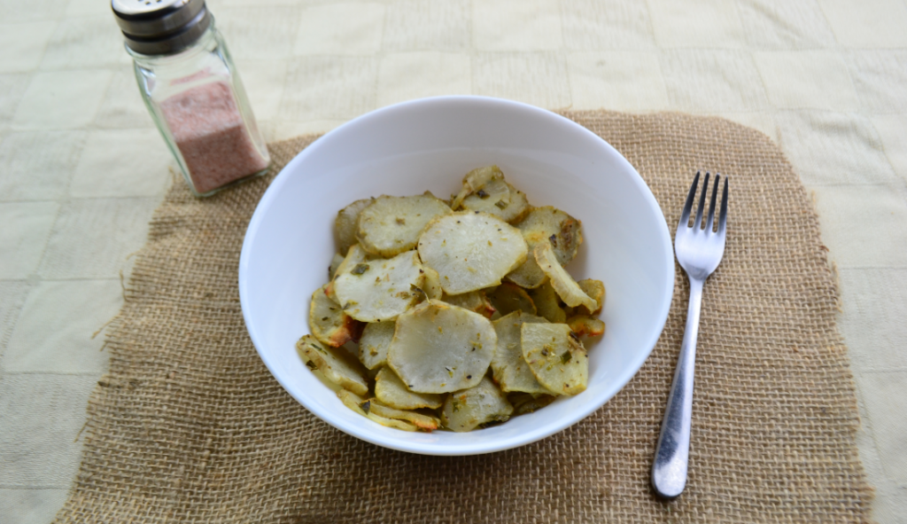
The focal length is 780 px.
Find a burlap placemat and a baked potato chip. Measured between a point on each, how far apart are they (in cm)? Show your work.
Burlap placemat: at (585, 472), depth ≈ 35.3 cm
Baked potato chip: at (470, 250), depth ≈ 35.3 cm
Gap in the image plane ≈ 11.3 cm
Depth gap = 35.3 - 35.3 = 0.0 cm
Total distance = √(gap in the image plane² + depth gap²) = √(11.3² + 0.0²) = 11.3 cm
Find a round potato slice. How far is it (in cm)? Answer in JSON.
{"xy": [441, 348], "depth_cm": 33.2}
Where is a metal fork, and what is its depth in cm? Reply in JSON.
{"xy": [679, 399], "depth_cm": 36.3}
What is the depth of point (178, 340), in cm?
40.3
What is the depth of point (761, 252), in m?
0.416
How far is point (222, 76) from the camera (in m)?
0.437
